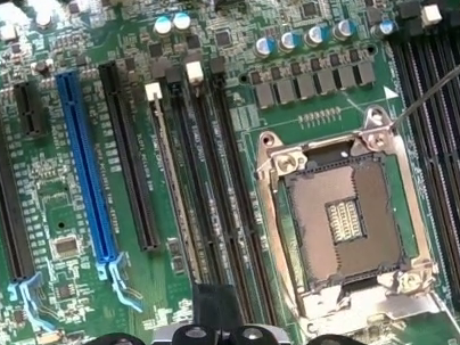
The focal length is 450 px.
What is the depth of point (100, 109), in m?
0.22
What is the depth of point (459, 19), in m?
0.21
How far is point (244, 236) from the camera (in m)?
0.22
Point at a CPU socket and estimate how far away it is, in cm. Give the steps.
Location: (346, 273)
Edge pixels: (322, 139), (369, 324)
Size in the image = √((369 − 322)² + (324 − 139)²) = 191 px
True size ≈ 9.2 cm
Distance = focal length × true size / size in the image = 450 × 9.2 / 191 = 21.7 cm
